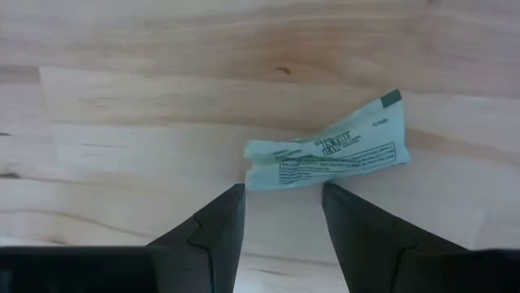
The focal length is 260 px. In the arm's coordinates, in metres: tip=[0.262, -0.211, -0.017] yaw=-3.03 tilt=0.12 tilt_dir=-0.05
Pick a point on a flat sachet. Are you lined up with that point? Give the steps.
Flat sachet: pixel (329, 155)
Where the gripper would land: (286, 192)
Offset right in the image ~ 0.014 m
Offset up in the image ~ 0.021 m
Image right, in the arm's axes = (cos(yaw), sin(yaw)) = (cos(-3.03), sin(-3.03)) = (-0.994, -0.111)
Image up, in the arm's axes = (-sin(yaw), cos(yaw)) = (0.111, -0.994)
Move = offset right * image right + offset up * image up = 0.014 * (-0.994, -0.111) + 0.021 * (0.111, -0.994) = (-0.012, -0.022) m
New position = tip + move = (0.262, -0.211) + (-0.012, -0.022) = (0.250, -0.233) m
Distance to move = sqrt((-0.012)**2 + (-0.022)**2) = 0.025 m
Lined up (within 0.02 m)? 0.025 >= 0.02, so no
